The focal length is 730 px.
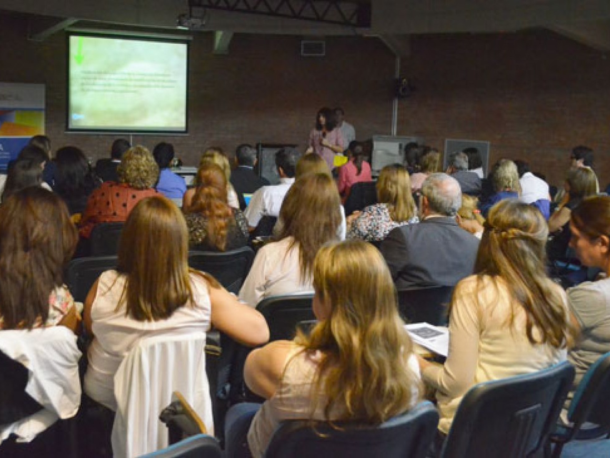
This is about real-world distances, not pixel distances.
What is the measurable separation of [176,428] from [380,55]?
11.4 m

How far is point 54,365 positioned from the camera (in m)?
2.39

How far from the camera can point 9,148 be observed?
32.6 feet

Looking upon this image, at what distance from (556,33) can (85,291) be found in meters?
8.77

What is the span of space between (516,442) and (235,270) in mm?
1974

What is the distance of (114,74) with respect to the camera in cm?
1079

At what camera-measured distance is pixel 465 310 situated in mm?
2353

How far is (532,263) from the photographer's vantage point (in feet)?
7.92

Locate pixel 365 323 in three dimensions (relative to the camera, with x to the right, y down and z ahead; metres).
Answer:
(0.15, 0.24, 1.83)

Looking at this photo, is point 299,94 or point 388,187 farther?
point 299,94

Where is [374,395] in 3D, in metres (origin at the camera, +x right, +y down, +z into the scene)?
(0.17, 0.40, 1.77)

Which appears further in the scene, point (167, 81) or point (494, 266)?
point (167, 81)

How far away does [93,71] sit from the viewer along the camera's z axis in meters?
10.6

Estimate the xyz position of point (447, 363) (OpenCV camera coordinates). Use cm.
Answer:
(46, 44, 238)

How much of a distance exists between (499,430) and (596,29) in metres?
8.46

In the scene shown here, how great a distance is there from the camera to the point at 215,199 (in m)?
4.00

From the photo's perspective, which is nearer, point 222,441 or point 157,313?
point 157,313

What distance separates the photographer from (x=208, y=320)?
2.51 metres

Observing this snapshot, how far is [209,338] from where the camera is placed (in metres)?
2.46

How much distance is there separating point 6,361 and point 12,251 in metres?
0.39

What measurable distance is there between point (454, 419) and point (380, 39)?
1109 centimetres

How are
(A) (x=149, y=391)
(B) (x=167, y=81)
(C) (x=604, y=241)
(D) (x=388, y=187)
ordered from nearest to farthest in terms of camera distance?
(A) (x=149, y=391), (C) (x=604, y=241), (D) (x=388, y=187), (B) (x=167, y=81)

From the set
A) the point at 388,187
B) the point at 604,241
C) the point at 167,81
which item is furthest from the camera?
the point at 167,81
